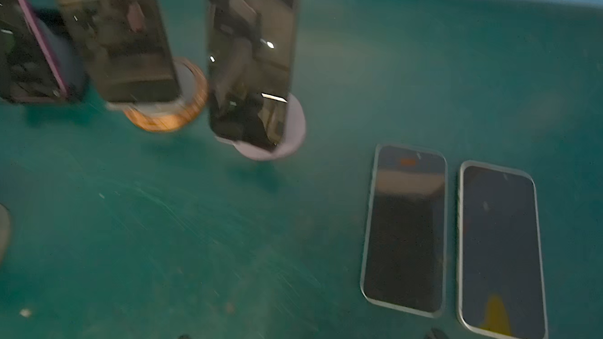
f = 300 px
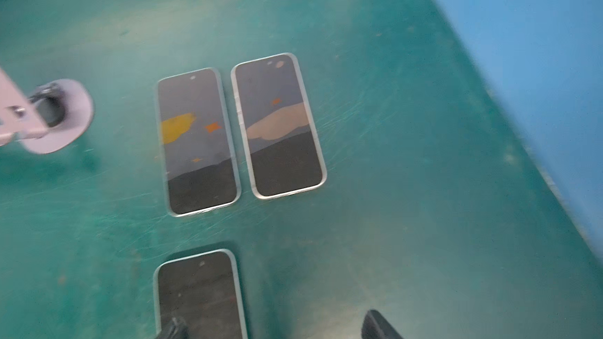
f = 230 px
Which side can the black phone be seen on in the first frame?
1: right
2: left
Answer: 1
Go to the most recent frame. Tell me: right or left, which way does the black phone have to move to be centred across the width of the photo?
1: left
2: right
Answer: 2
